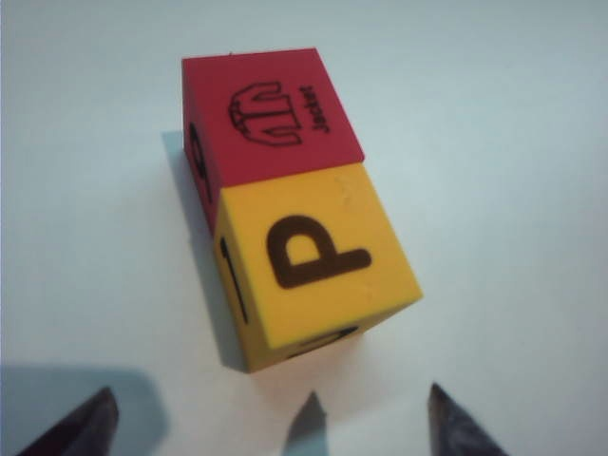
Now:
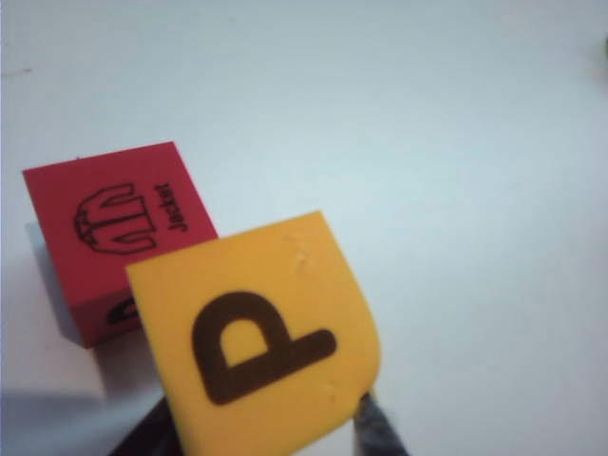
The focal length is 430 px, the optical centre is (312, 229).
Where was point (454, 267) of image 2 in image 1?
[556, 172]
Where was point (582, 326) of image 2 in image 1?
out of view
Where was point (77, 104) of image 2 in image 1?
[182, 26]
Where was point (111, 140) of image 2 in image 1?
hidden
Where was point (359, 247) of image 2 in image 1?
[463, 155]
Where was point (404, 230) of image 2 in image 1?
[503, 138]
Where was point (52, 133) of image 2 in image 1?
[165, 54]
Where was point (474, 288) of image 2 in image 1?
[578, 192]
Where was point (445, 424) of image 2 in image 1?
[565, 315]
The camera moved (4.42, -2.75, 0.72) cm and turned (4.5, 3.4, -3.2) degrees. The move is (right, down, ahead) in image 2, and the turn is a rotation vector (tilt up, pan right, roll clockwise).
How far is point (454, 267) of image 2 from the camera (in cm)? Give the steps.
Same point in image 1: (556, 172)
Lens distortion: small
Corrected for the turn = (556, 172) rotated by (-4.5, -3.4, 3.2) degrees = (524, 220)
Disparity in x = 524 - 454 = 70 px
Pixels from centre = 524 - 312 = 212 px
Depth = (focal length * move right - pixels from centre * move ahead) / disparity = (430 * 4.42 - 212 * 0.72) / 70 = (1900.6 - 152.64) / 70 = 1747.96 / 70 = 25.0 cm
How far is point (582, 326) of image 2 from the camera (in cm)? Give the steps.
Same point in image 1: out of view, so can't triangulate
Depth: about 26.6 cm
